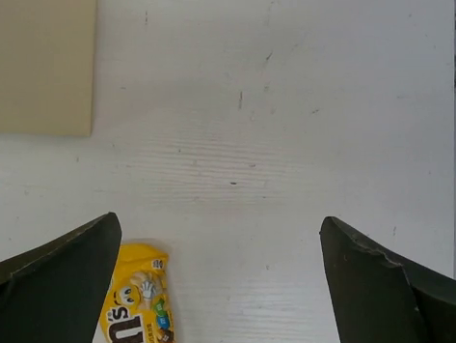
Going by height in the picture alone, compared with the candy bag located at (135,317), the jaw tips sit higher.
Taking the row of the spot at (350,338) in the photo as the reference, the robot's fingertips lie above it.
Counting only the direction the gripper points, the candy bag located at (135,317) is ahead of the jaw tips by 0.8 inches.
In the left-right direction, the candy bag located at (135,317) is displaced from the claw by 2.7 inches to the left.
